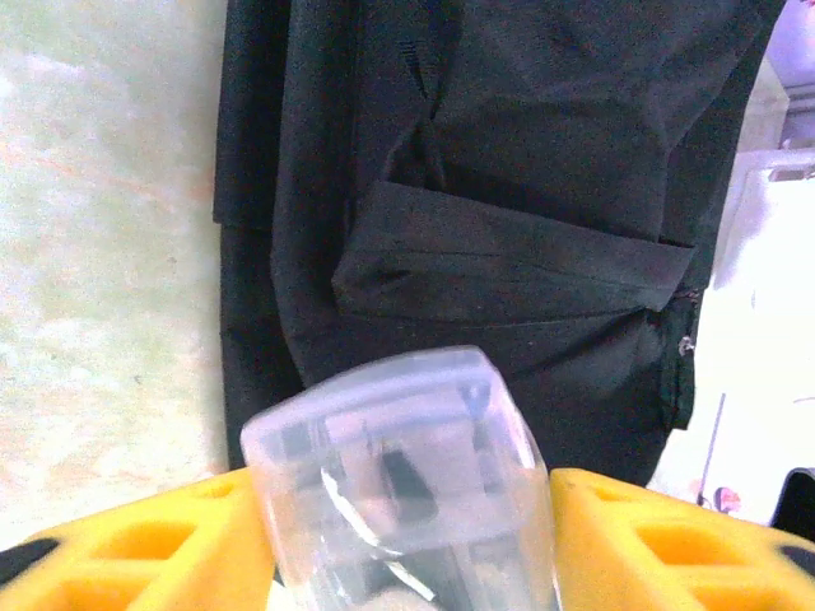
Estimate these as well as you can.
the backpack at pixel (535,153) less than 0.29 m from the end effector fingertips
yes
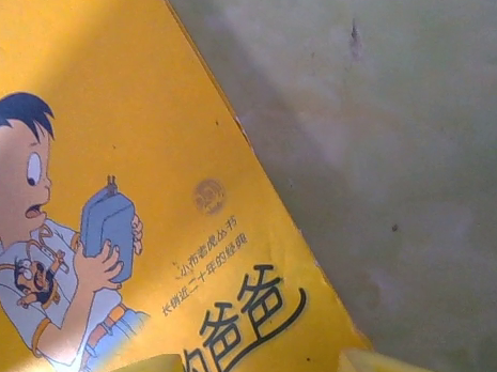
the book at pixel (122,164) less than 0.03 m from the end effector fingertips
no
